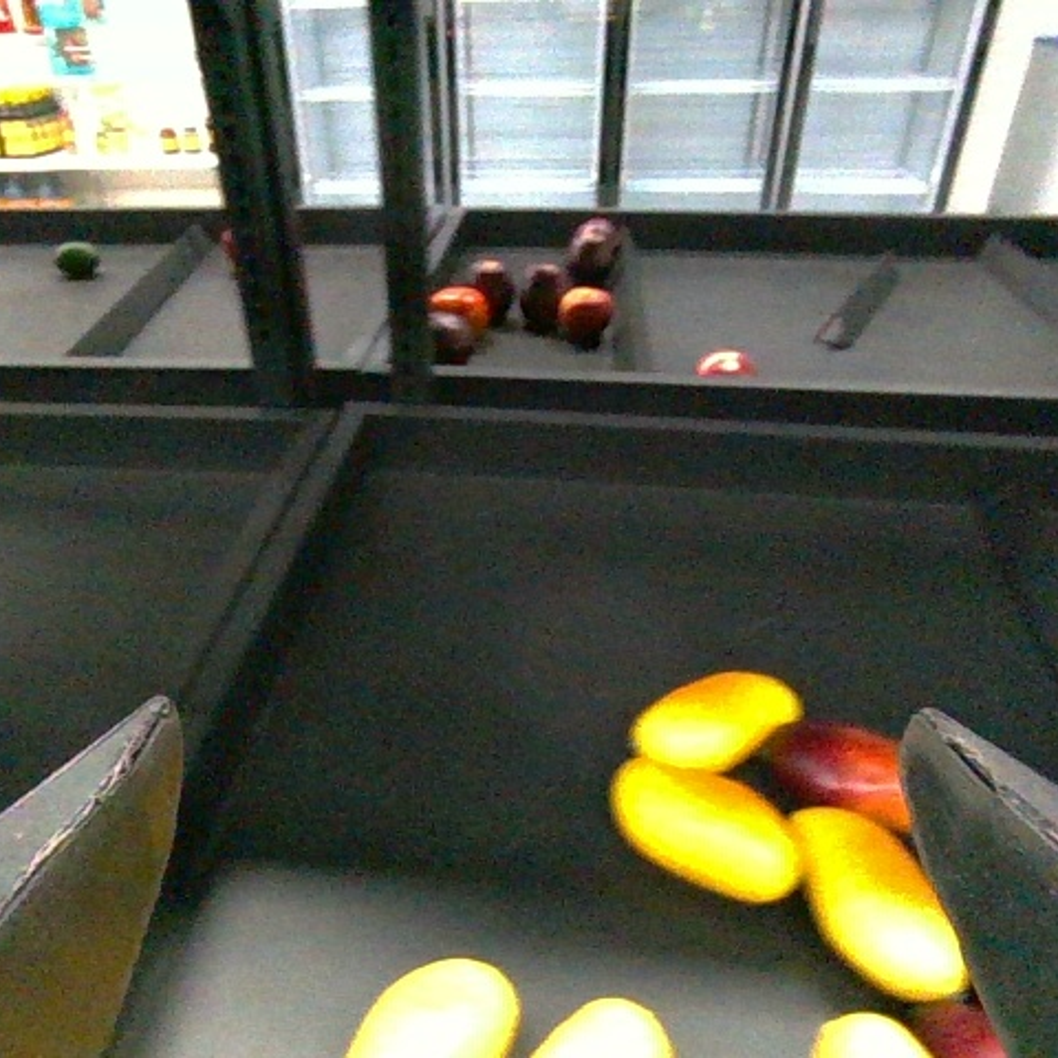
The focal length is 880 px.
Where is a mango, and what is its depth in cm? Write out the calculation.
Position in the image: (699, 825)
Edge pixels: (612, 795), (800, 863)
Apparent size = √((800 - 612)² + (863 - 795)²) = 200 px
Real size ≈ 12.1 cm
Depth = focal length × real size / apparent size = 880 × 12.1 / 200 = 53.2 cm
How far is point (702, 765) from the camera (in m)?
0.580
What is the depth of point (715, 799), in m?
0.545
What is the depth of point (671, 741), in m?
0.587
